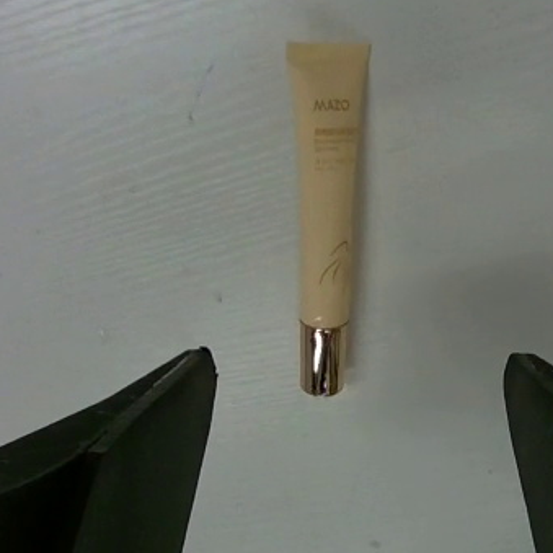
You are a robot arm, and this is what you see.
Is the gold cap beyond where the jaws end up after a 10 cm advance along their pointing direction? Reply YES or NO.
NO
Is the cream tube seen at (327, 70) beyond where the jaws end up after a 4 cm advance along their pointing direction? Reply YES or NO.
YES
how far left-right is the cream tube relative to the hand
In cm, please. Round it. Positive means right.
-1
